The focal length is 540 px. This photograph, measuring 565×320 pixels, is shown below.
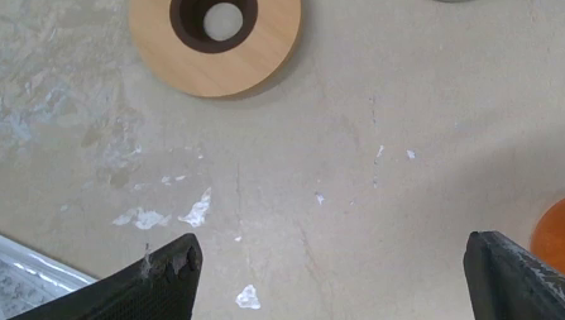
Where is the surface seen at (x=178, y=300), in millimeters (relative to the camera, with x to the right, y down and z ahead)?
(-24, 34, 138)

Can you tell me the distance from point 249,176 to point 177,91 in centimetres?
8.2

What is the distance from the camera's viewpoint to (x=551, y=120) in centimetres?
36.1

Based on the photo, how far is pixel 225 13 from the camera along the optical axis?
1.333 ft

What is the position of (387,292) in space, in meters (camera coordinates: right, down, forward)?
(0.073, 0.092, 0.371)

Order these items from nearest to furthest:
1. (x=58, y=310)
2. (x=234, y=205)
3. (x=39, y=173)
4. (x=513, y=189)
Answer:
(x=58, y=310) → (x=513, y=189) → (x=234, y=205) → (x=39, y=173)

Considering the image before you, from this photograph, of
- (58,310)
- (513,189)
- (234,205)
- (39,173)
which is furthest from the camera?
(39,173)

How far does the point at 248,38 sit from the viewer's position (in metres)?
0.378

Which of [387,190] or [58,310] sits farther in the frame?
[387,190]

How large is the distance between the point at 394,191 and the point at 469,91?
90mm

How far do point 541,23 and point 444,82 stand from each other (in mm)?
84

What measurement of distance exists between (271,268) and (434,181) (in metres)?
0.130

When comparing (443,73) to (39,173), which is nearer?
(443,73)

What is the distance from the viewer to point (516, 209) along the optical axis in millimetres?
360

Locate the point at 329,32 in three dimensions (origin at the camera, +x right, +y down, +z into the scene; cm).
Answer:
(3.5, -9.3, 39.5)

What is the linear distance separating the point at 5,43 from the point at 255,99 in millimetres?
193

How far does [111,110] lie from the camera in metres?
0.418

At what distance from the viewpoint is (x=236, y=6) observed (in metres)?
0.405

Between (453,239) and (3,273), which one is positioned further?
(3,273)

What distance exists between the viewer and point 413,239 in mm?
371

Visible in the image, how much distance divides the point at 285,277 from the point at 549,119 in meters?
0.218

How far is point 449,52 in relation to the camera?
1.241 ft

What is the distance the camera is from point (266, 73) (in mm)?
374
